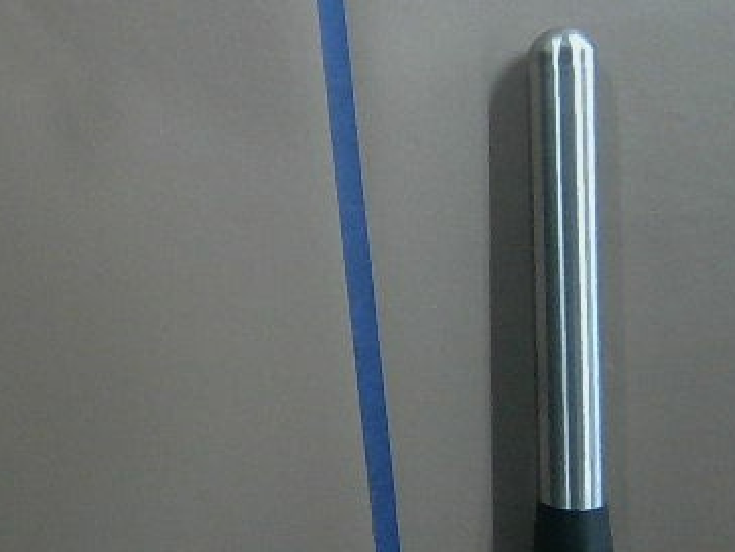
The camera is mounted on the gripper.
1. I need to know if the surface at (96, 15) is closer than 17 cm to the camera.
no
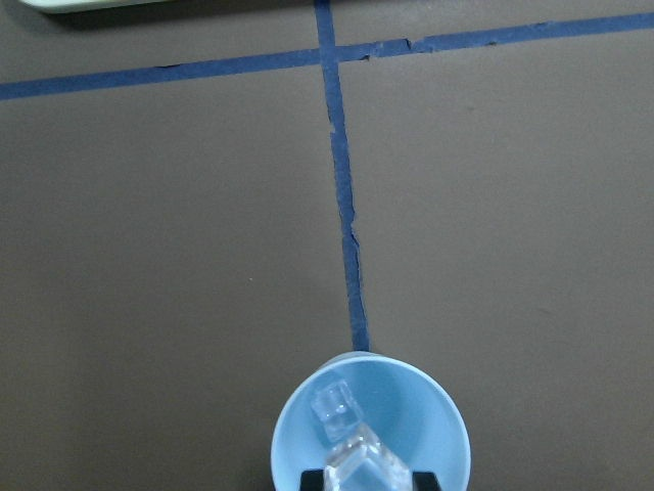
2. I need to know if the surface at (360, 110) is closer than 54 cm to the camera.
yes
